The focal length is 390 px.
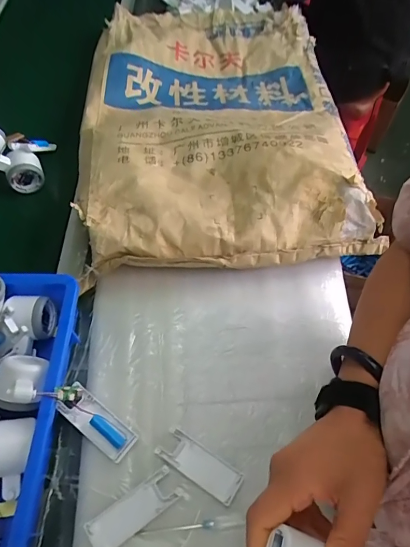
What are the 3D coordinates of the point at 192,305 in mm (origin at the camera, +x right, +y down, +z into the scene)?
(-18, 46, 563)

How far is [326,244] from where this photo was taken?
0.581m

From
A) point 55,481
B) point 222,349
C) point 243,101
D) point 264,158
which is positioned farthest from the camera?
point 243,101

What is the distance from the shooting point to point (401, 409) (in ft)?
0.846

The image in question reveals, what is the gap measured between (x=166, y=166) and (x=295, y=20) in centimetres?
59.8

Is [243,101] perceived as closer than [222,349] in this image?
No

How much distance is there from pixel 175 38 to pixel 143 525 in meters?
0.917

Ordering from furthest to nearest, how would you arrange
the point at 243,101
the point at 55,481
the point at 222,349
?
the point at 243,101 → the point at 222,349 → the point at 55,481

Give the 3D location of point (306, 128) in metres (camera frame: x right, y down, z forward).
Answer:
(0.180, -0.256, 0.699)

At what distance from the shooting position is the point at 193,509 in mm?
438

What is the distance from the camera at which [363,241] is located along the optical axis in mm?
593

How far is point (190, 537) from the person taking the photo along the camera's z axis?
42.4 centimetres

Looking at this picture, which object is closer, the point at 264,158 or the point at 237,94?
the point at 264,158

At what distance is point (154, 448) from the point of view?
0.473 metres

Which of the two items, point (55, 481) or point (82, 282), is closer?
point (55, 481)

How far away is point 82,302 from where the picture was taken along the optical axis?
57.7 cm

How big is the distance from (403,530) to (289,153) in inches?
19.69

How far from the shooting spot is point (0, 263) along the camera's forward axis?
717 mm

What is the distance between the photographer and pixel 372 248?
594mm

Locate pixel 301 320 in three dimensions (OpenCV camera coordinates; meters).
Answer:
(0.141, 0.069, 0.568)

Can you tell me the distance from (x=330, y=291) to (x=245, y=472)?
0.284m

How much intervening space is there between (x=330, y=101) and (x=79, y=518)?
840mm

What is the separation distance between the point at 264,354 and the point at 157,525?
9.64 inches
